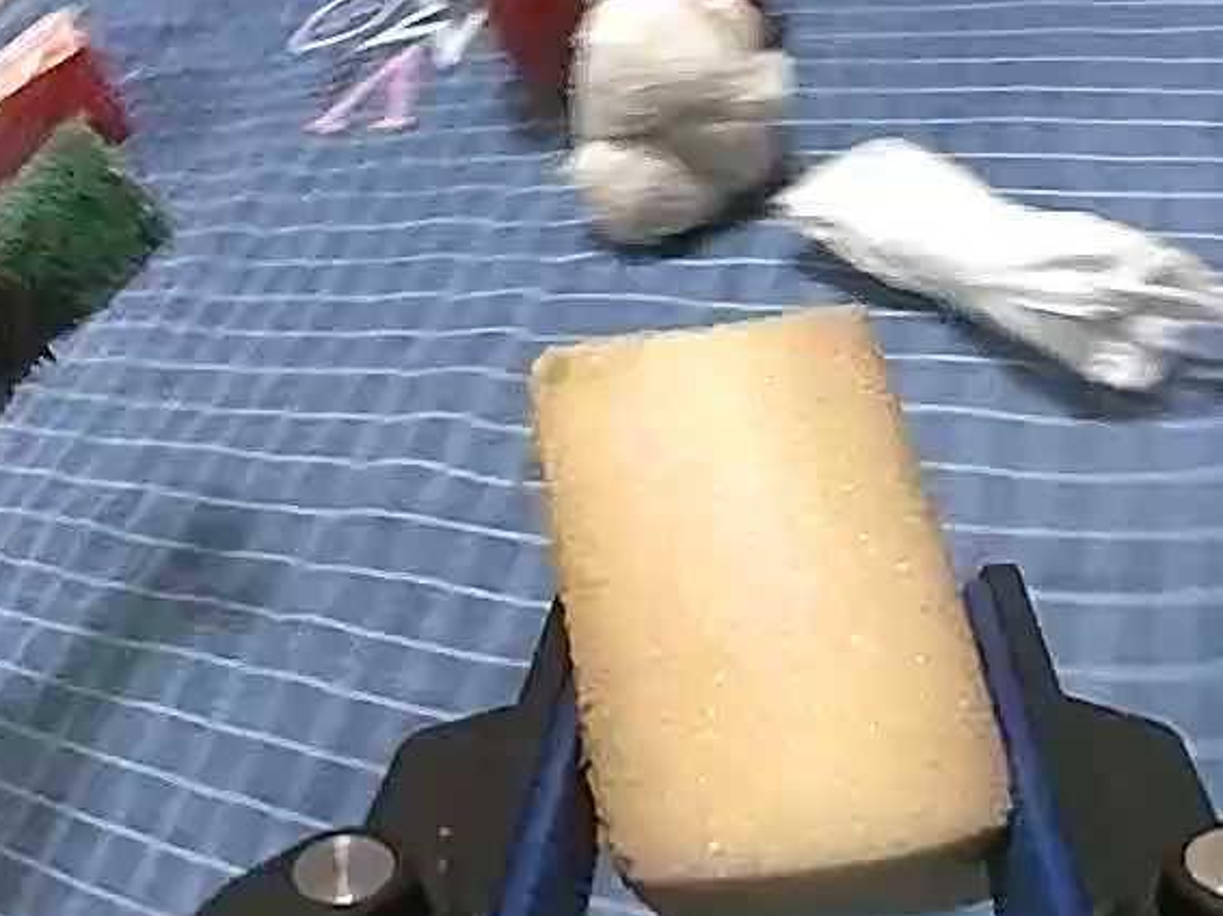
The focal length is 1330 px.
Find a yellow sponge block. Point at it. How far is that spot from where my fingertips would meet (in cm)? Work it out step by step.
Where the fingertips would meet: at (806, 662), depth ≈ 12.9 cm
Yellow sponge block: at (759, 603), depth ≈ 9.8 cm
Forward = object depth − fingertip depth = 9.8 − 12.9 = -3.1 cm
Right of the fingertips ≈ -0.4 cm
Down from the fingertips ≈ -1.3 cm
Straight-line distance = √(forward² + right² + down²) = √((-3.1)² + (-0.4)² + (-1.3)²) = 3.4 cm
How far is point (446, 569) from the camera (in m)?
0.239
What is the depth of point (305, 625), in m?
0.234
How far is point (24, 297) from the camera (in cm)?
17.8
